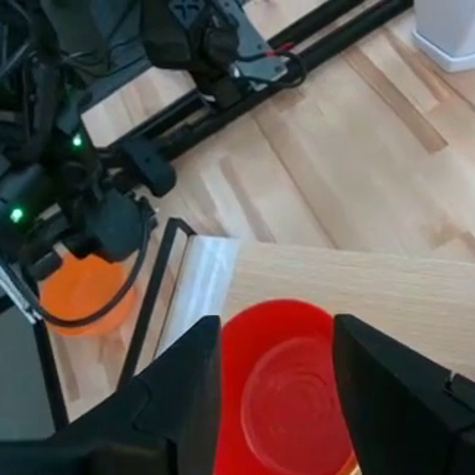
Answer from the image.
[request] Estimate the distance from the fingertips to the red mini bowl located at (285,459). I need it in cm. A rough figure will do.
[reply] 23
